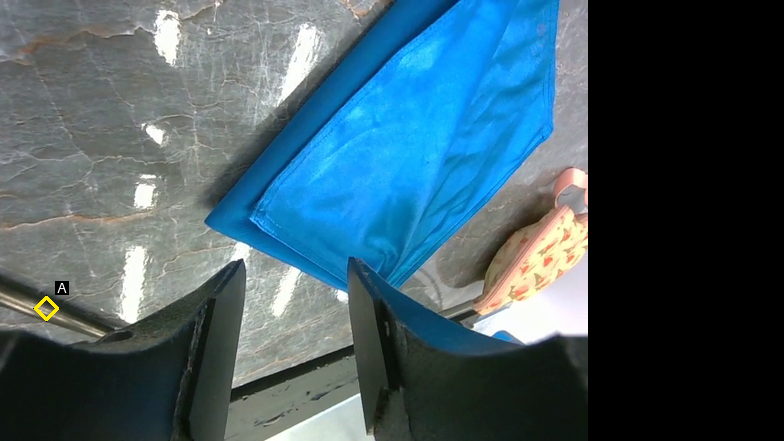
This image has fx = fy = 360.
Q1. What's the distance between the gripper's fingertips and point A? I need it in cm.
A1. 11.4 centimeters

